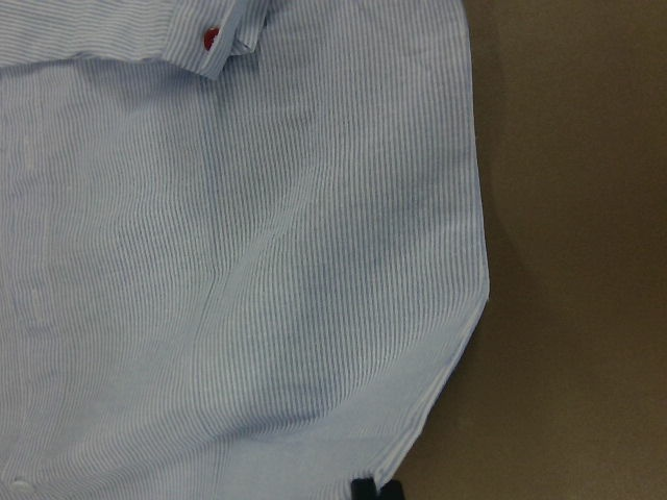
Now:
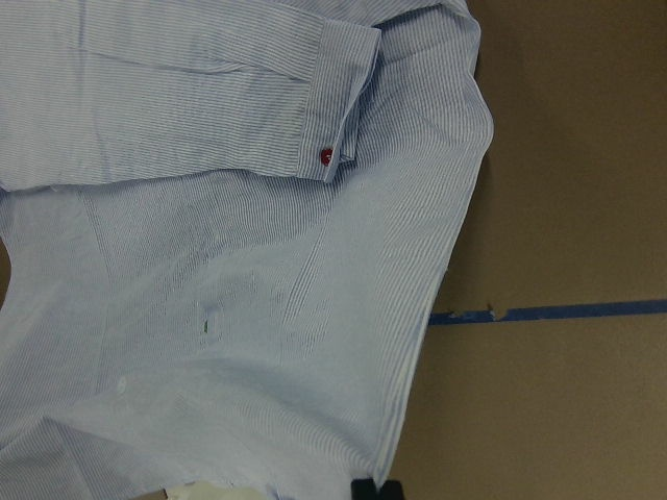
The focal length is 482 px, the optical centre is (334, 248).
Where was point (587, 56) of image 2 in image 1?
out of view
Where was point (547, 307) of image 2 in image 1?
out of view
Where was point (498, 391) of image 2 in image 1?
out of view
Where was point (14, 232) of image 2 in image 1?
out of view
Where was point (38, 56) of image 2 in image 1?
out of view
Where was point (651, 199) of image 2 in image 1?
out of view
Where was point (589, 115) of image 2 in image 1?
out of view
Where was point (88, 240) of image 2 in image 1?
out of view
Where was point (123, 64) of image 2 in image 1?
out of view
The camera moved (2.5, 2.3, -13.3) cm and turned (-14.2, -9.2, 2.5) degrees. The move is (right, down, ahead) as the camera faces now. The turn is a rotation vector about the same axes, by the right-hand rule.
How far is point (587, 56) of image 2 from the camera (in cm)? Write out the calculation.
Same point in image 1: out of view, so can't triangulate
Depth ≈ 30.3 cm
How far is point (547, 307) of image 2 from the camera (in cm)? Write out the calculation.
Same point in image 1: out of view, so can't triangulate
Depth ≈ 35.3 cm
